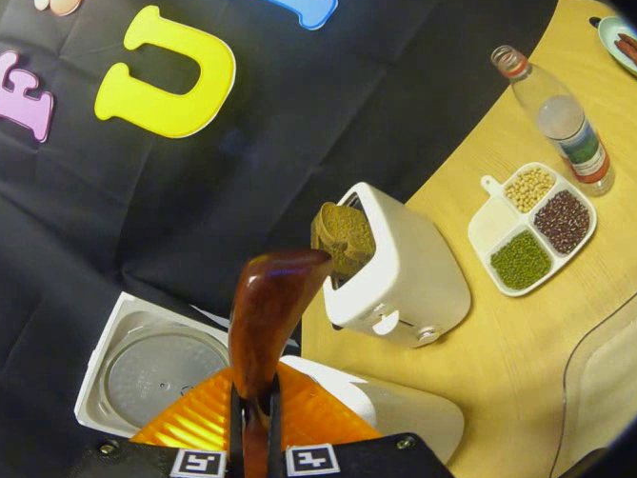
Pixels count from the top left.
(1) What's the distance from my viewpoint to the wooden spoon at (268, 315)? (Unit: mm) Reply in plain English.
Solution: Measured from the camera, the wooden spoon at (268, 315) is 91mm away.
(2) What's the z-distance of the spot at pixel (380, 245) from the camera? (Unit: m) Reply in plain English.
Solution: The range from the camera to the spot at pixel (380, 245) is 0.358m.
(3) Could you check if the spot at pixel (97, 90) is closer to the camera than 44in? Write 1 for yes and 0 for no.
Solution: 1
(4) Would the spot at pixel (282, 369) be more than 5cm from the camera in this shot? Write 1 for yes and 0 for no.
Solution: 1
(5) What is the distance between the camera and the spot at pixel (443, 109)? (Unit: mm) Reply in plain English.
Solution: In camera coordinates, the spot at pixel (443, 109) has a depth of 593mm.
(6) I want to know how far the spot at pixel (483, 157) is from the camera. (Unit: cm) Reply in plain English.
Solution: The distance between the lens and the spot at pixel (483, 157) is 49.0cm.
